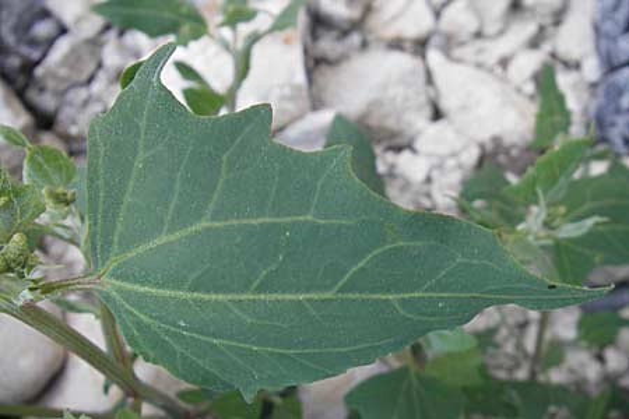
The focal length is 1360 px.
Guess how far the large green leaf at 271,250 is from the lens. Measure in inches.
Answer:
7.3 inches
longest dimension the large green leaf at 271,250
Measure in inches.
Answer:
2.7 inches
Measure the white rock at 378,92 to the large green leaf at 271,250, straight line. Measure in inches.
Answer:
5.4 inches
